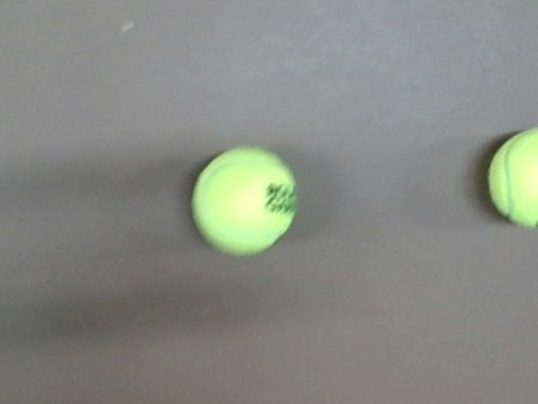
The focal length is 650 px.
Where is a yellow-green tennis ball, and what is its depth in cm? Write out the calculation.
Pixel: (247, 191)
Endpoints: (244, 148), (244, 253)
Span in pixels = 253 - 148 = 105 px
True span: about 6.9 cm
Depth = focal length * true span / span in pixels = 650 * 6.9 / 105 = 42.7 cm
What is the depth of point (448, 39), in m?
0.450
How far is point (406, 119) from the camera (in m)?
0.460
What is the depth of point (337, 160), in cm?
46.5
